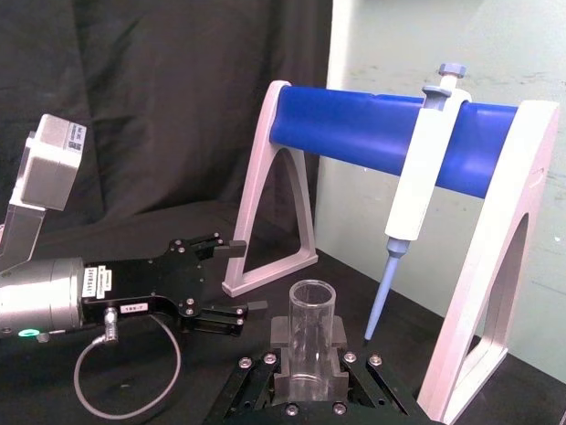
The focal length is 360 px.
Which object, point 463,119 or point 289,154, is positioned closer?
point 463,119

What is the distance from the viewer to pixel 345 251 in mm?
1014

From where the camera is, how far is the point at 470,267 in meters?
0.27

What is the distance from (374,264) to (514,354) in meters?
0.35

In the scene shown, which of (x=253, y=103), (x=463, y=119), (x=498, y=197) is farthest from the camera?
(x=253, y=103)

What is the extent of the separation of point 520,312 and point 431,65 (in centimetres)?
50.8

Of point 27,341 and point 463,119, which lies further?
point 27,341

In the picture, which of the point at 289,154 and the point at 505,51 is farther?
the point at 505,51

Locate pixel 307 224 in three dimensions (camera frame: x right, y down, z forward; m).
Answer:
(0.037, 0.018, 0.554)

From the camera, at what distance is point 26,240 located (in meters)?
0.23

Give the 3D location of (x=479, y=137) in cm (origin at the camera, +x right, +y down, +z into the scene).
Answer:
(14.9, -5.7, 27.3)

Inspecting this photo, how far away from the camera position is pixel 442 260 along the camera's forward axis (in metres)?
0.79

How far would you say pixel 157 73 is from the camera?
660 millimetres

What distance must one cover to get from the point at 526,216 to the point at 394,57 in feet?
1.89

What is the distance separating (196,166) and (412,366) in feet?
1.87

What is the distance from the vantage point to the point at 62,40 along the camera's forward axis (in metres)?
0.56

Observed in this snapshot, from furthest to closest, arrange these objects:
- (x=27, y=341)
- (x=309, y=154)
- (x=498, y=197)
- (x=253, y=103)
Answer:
(x=309, y=154)
(x=253, y=103)
(x=27, y=341)
(x=498, y=197)

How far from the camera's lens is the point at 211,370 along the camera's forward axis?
0.37 m

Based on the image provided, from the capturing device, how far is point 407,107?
0.32 m

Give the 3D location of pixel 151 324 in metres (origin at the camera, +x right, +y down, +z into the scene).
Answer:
(-0.158, 0.135, 0.430)

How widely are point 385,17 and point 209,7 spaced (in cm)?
36.2

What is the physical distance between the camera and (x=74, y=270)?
282 mm

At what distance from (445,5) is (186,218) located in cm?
63.3
